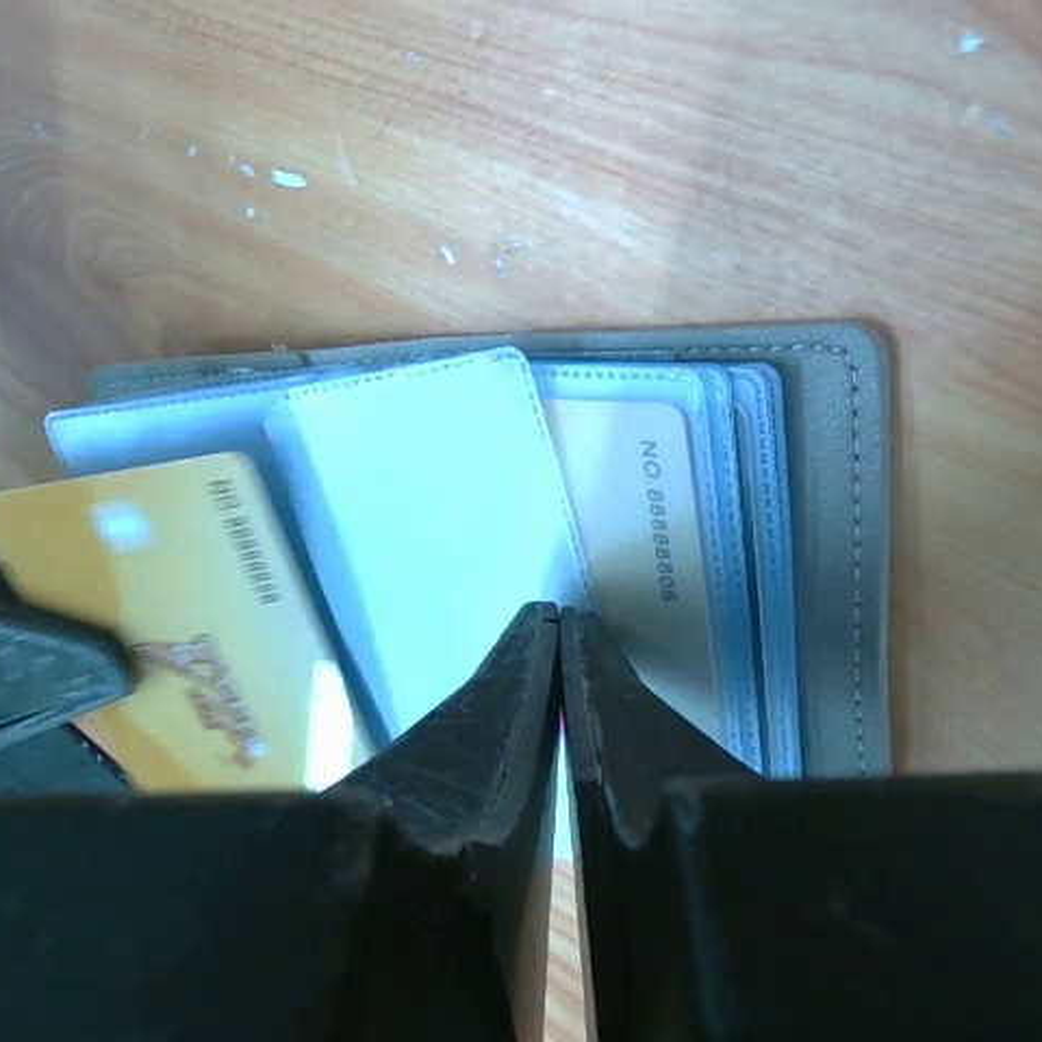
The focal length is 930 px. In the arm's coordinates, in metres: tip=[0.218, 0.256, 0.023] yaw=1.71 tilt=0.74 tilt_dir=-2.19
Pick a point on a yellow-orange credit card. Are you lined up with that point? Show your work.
Yellow-orange credit card: pixel (146, 548)
Spot straight below the gripper: (587, 592)
Gap right in the picture ~ -0.068 m
Gap up in the picture ~ 0.006 m
Picture right, in the arm's axes = (cos(yaw), sin(yaw)) = (cos(1.71), sin(1.71)) = (-0.139, 0.990)
Picture up, in the arm's axes = (-sin(yaw), cos(yaw)) = (-0.990, -0.139)
Move = gap right * picture right + gap up * picture up = -0.068 * (-0.139, 0.990) + 0.006 * (-0.990, -0.139) = (0.004, -0.068) m
Target = tip + move = (0.218, 0.256) + (0.004, -0.068) = (0.222, 0.188) m
Length of the move = sqrt(0.004**2 + (-0.068)**2) = 0.068 m
Lined up (within 0.02 m)? 0.068 >= 0.02, so no
